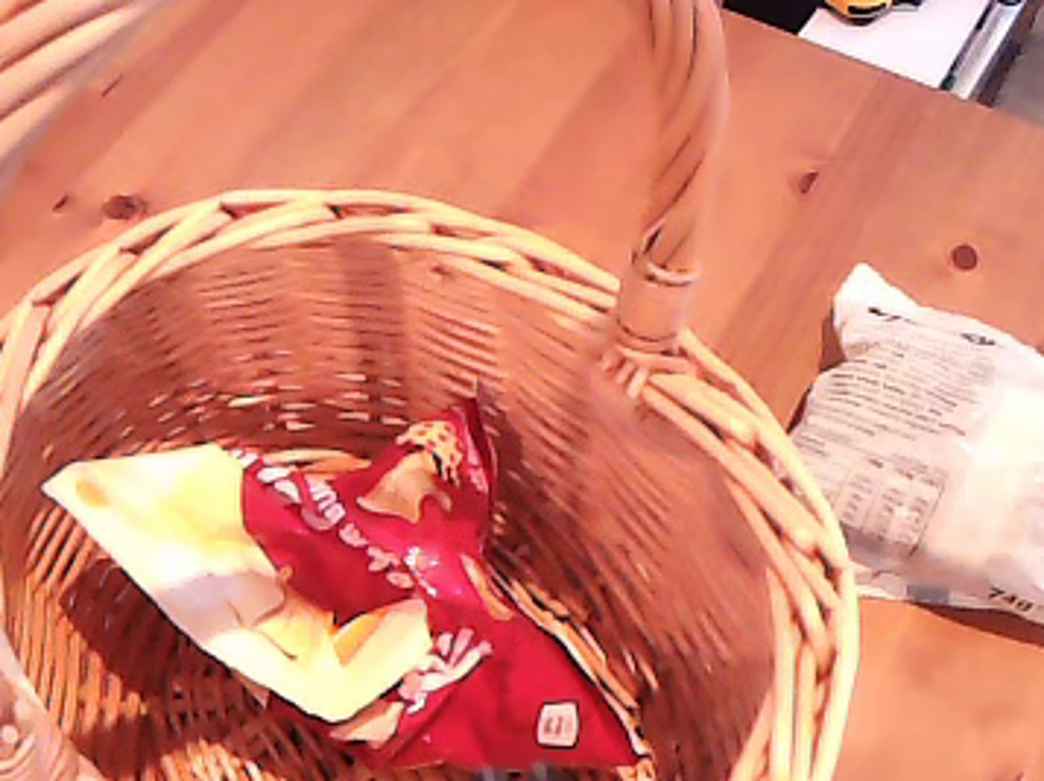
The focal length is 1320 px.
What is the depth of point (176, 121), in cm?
49.5
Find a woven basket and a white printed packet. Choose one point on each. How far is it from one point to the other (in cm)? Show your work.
Woven basket: pixel (296, 323), depth ≈ 34.5 cm
White printed packet: pixel (981, 469), depth ≈ 36.7 cm
Difference across the image ≈ 19.0 cm
Depth difference = 36.7 - 34.5 = 2.2 cm
Total distance = sqrt(difference across the image^2 + depth difference^2) = sqrt(19.0^2 + 2.2^2) = 19.1 cm
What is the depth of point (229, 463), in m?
0.328
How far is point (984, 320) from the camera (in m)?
0.446
